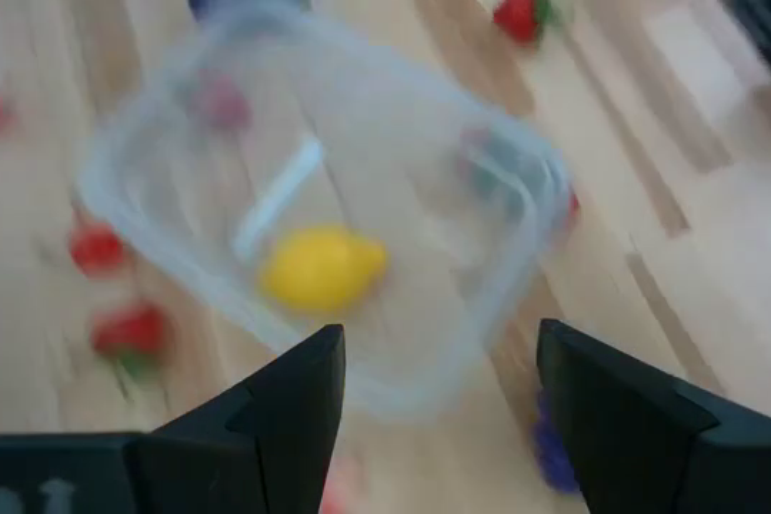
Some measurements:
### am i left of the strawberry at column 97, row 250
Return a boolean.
false

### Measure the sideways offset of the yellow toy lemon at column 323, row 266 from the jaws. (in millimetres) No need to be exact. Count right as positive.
-44

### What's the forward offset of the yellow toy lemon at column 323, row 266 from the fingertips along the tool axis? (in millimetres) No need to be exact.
105

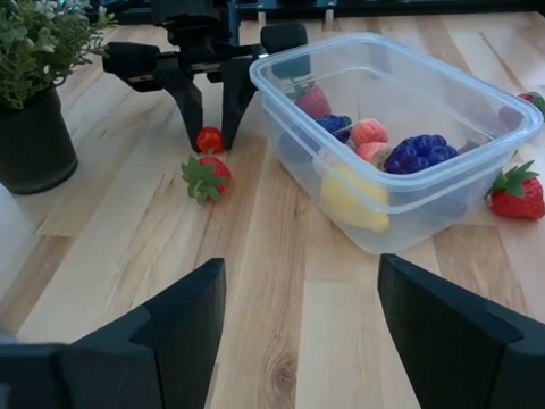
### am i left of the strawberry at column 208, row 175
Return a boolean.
false

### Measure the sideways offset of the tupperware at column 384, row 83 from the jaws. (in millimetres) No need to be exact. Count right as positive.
+89

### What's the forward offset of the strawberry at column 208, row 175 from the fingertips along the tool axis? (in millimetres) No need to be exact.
179

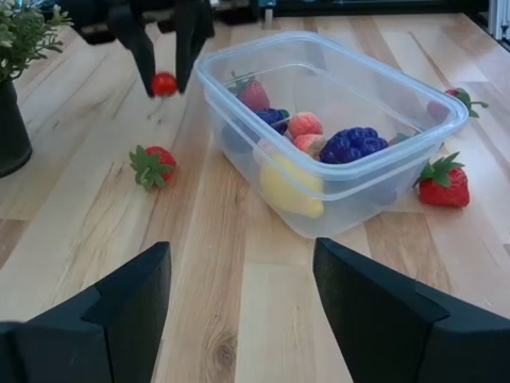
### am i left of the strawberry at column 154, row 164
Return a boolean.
false

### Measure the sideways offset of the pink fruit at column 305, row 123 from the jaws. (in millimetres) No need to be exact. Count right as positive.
+76

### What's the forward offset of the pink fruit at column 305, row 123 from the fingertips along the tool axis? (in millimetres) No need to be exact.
214

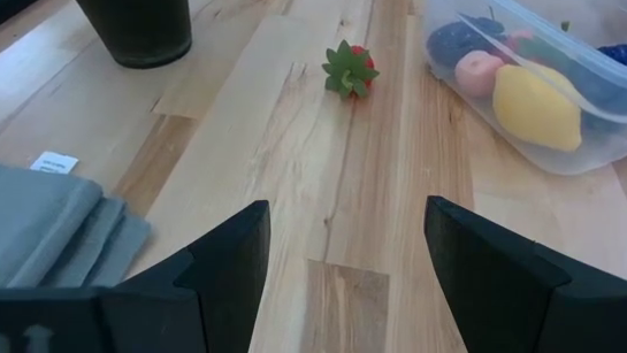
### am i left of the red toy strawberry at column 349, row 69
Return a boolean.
true

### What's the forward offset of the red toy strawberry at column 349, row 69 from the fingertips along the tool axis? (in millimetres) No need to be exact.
161

